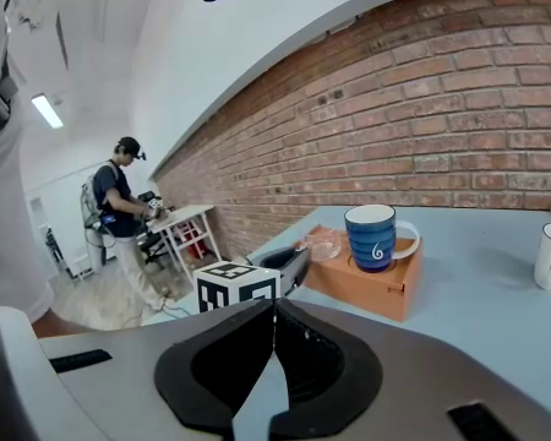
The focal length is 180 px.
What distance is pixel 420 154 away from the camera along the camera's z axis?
0.474 metres

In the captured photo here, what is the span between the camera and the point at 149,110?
1750 millimetres

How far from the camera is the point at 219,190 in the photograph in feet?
4.942

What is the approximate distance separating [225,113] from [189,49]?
1.588ft

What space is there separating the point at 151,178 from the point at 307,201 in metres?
3.783

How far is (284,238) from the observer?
631 millimetres

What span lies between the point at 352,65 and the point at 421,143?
0.347 meters

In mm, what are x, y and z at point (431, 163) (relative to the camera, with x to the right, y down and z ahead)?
(483, -172, 459)

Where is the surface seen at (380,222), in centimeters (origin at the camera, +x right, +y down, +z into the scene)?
(13.7, 0.3, 22.5)

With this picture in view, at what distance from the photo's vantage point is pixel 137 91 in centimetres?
192.6

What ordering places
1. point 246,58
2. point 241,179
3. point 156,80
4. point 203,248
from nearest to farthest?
1. point 246,58
2. point 241,179
3. point 156,80
4. point 203,248

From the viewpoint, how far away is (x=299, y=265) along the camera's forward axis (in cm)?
29.4

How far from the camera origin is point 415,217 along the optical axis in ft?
1.613

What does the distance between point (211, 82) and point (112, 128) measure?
143.03 inches

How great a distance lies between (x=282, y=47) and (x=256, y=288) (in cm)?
75.6

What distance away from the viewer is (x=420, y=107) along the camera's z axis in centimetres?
41.0

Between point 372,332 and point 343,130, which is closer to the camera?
point 372,332

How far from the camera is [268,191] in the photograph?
106.4 centimetres

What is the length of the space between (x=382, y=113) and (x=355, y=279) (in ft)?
1.775

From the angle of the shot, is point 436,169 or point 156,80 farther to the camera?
point 156,80

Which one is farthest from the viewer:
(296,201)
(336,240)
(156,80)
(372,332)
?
(156,80)

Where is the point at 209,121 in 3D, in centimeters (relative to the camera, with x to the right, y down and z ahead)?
(-47.4, -70.9, 119.4)
